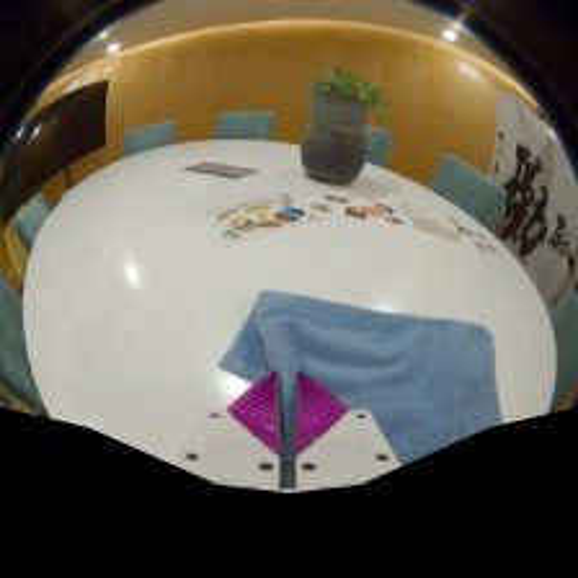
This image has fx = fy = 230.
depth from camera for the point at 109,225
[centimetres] 39.5 centimetres
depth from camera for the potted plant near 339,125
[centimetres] 48.1 centimetres
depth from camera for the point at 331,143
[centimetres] 51.4 centimetres
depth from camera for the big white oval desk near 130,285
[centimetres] 27.0 centimetres
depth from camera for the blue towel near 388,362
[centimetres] 20.6 centimetres
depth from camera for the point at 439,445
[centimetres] 12.7 centimetres
